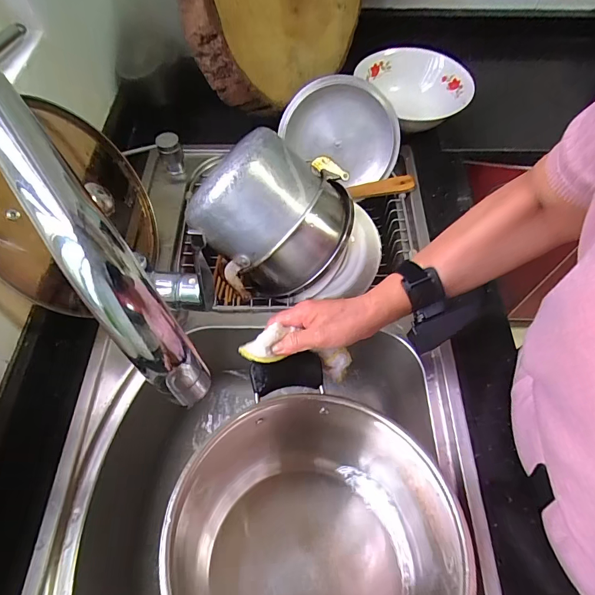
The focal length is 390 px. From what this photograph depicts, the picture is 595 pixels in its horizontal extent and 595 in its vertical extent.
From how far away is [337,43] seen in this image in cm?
66.6

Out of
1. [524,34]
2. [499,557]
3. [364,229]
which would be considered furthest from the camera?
[524,34]

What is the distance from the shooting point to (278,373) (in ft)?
1.424

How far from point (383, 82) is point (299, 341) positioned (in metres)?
0.511

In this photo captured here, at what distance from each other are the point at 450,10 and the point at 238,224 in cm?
70.5

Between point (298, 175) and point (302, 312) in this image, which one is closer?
point (302, 312)

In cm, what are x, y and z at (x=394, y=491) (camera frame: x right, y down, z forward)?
(10.8, 21.3, 43.2)

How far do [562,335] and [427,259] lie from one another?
6.78 inches

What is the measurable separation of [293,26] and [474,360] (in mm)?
524

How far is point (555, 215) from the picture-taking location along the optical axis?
36.7 centimetres

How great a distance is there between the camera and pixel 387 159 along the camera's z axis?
620mm

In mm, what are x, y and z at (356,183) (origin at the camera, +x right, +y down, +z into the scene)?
(97, -187, 643)

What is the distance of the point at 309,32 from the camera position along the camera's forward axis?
59.4 cm

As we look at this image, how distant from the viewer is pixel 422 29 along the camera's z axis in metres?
0.784

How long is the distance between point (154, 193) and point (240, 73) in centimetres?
23.4

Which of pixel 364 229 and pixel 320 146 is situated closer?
pixel 364 229

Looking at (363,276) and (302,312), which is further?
(363,276)

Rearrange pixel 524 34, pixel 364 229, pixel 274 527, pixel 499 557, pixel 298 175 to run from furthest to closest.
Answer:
1. pixel 524 34
2. pixel 364 229
3. pixel 298 175
4. pixel 274 527
5. pixel 499 557

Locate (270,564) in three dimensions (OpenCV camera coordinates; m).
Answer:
(-0.028, 0.281, 0.411)

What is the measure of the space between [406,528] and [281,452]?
0.157 meters

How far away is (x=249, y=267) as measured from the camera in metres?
0.520

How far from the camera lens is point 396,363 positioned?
547mm

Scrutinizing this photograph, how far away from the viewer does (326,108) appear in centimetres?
59.4
